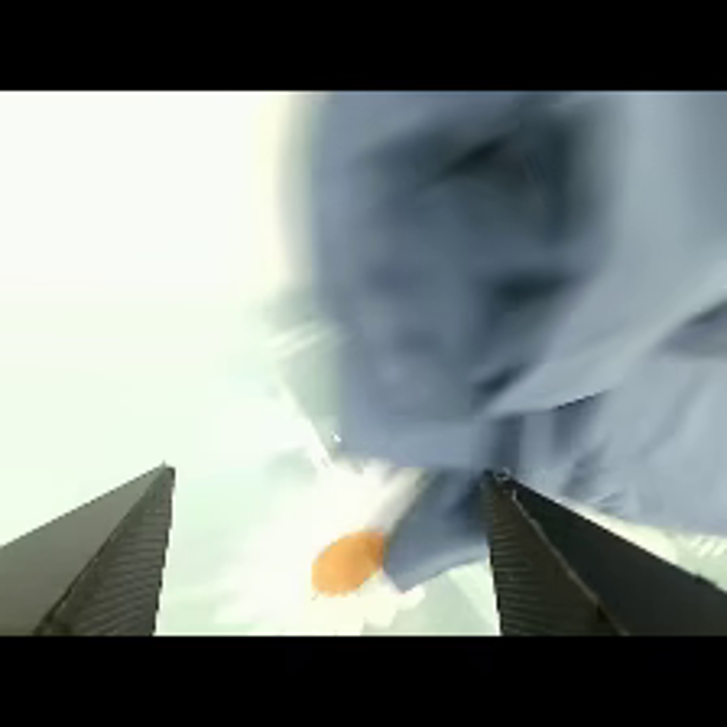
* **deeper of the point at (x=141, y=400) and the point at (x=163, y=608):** the point at (x=163, y=608)
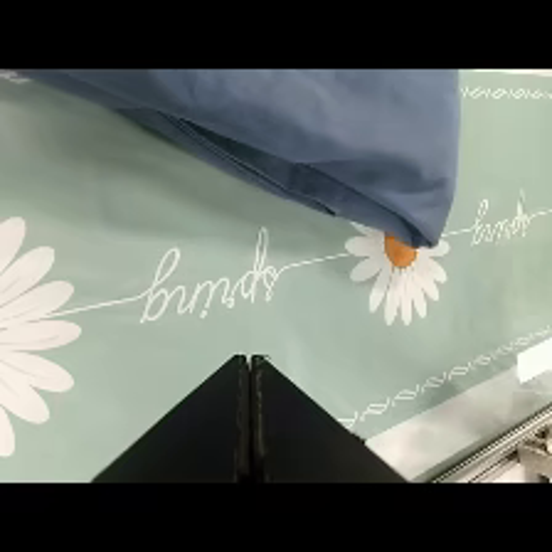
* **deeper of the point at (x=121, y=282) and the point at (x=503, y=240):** the point at (x=503, y=240)
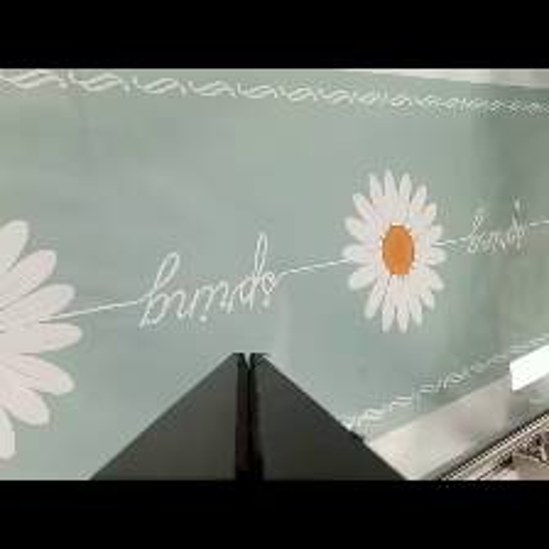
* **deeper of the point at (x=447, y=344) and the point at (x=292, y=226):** the point at (x=447, y=344)
